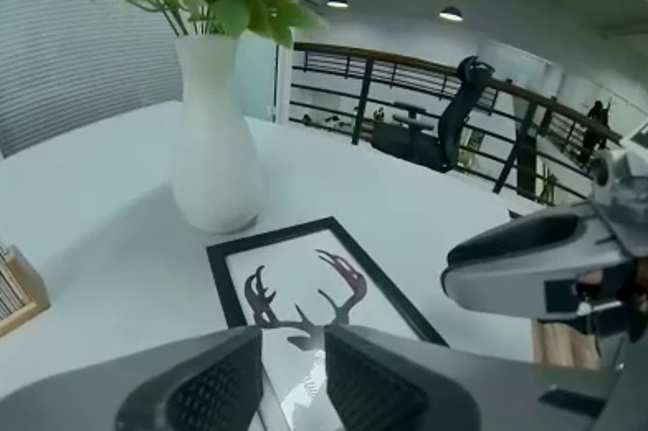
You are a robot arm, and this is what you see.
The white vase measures 70 millimeters across.
